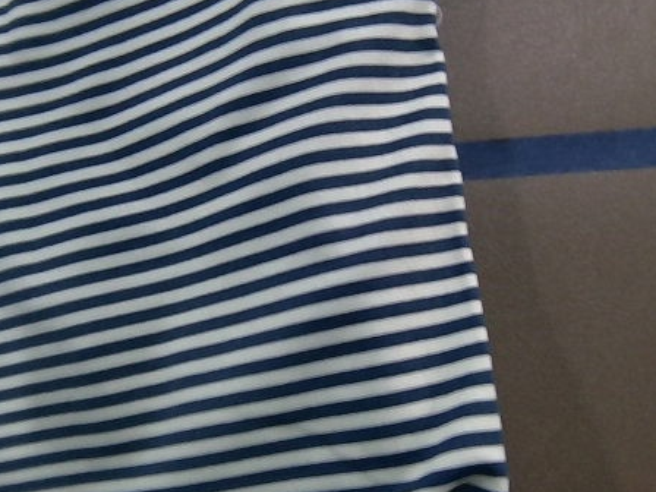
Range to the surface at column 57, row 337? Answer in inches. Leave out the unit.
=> 6.8
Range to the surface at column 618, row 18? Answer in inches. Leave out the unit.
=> 6.6
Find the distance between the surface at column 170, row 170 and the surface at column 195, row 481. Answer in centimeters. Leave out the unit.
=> 7.7
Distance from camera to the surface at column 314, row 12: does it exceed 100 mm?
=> Yep
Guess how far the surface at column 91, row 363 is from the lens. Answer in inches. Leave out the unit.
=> 6.7
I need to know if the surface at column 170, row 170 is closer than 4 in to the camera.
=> Nope
